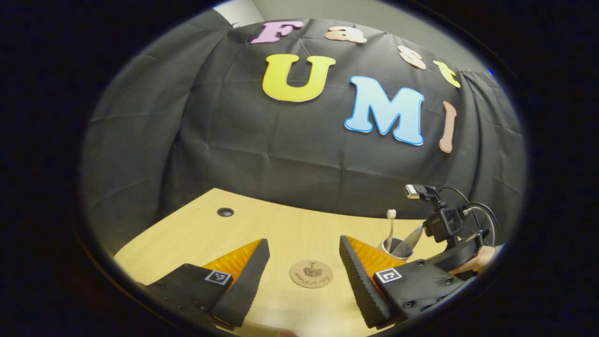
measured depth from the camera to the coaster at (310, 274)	29.3cm
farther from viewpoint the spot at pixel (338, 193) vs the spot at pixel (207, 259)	the spot at pixel (338, 193)
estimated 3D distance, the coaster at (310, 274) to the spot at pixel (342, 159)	54.4cm
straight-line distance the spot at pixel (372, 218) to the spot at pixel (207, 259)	70.0cm
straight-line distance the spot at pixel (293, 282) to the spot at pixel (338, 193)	51.7cm
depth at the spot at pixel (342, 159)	67.0cm
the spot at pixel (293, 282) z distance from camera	26.0cm
